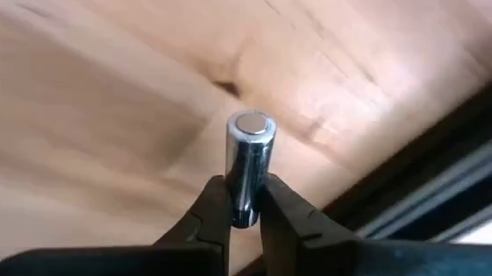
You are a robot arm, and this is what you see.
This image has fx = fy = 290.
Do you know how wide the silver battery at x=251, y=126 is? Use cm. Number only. 1.3
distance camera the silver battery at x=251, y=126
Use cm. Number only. 8.2
